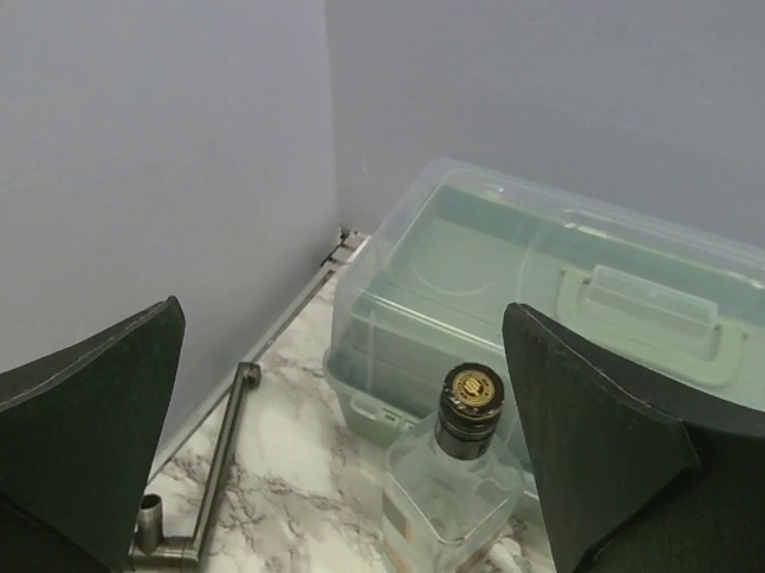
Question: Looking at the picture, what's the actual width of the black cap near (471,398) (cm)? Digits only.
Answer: 2.7

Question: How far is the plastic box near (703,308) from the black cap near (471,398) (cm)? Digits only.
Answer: 21.2

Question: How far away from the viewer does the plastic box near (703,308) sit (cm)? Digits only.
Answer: 35.9

